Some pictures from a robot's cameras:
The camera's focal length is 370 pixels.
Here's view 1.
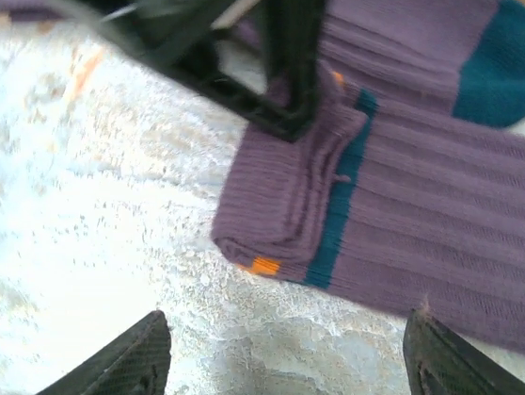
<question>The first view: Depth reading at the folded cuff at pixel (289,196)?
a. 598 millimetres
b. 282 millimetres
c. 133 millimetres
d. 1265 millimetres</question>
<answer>c.</answer>
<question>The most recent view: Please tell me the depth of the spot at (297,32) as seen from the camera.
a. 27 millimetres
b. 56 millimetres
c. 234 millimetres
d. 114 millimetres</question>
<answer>d.</answer>
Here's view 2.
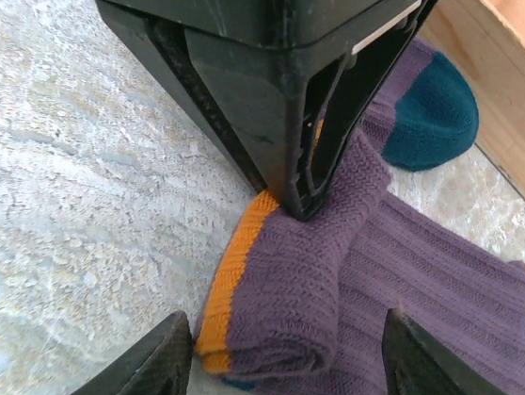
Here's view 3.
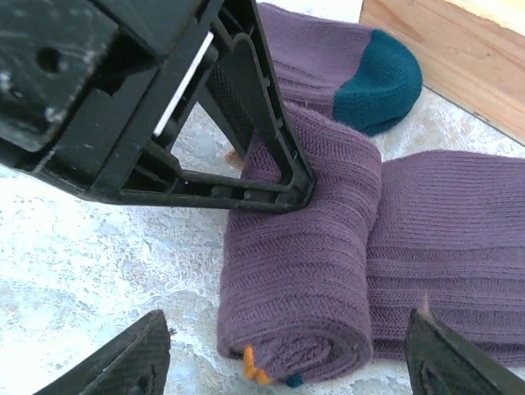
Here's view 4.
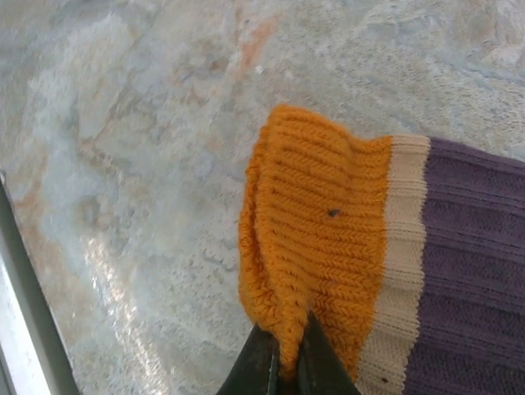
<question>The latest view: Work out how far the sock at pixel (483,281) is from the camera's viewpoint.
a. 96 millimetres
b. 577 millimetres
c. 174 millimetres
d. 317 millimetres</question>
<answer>a.</answer>
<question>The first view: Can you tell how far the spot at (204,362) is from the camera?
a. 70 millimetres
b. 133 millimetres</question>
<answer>b.</answer>
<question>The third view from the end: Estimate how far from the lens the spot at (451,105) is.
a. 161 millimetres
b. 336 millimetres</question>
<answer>a.</answer>
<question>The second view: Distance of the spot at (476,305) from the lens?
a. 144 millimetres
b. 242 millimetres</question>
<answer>a.</answer>
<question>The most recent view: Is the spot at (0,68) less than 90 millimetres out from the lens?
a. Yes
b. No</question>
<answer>b.</answer>
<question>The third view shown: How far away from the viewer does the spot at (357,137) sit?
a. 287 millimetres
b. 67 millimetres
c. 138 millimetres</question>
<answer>c.</answer>
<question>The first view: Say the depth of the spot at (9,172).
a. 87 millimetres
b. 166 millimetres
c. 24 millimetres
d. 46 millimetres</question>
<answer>b.</answer>
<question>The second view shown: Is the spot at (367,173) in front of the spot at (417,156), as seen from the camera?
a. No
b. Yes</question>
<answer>b.</answer>
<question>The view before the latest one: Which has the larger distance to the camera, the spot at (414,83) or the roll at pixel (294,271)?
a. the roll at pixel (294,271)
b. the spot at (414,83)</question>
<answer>b.</answer>
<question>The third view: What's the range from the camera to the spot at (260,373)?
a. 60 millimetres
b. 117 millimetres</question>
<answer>b.</answer>
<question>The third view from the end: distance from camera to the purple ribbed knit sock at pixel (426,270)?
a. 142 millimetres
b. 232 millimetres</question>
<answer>a.</answer>
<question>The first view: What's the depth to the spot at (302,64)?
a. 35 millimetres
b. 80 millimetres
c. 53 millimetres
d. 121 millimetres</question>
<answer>d.</answer>
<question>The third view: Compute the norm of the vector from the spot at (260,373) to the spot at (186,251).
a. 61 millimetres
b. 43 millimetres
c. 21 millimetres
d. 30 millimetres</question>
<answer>a.</answer>
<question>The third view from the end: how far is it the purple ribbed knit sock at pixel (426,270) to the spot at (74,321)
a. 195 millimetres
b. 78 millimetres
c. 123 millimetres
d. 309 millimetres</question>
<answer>c.</answer>
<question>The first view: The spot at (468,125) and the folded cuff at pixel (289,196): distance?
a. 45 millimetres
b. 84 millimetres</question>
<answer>b.</answer>
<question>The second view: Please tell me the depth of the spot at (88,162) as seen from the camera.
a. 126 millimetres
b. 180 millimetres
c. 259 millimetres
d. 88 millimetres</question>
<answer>a.</answer>
